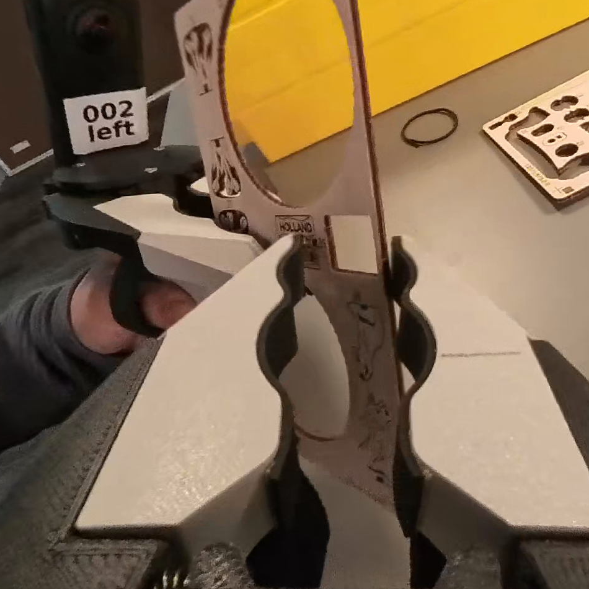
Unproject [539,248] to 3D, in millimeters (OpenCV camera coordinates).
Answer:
(120, -22, 231)

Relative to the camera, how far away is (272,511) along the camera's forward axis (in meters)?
0.075

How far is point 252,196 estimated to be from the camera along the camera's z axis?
17.1 centimetres

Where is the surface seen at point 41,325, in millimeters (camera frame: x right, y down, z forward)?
(-127, 16, 273)

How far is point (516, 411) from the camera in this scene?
76 mm

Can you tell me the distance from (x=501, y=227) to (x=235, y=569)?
0.231m

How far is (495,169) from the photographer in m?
0.276

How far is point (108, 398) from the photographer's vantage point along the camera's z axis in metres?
0.087

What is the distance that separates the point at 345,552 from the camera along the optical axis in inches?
7.60

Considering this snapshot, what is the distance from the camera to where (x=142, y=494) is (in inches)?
2.79

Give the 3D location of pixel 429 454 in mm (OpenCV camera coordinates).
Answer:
(20, 23, 71)

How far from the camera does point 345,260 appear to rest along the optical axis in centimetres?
14.2

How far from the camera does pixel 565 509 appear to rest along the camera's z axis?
62 millimetres
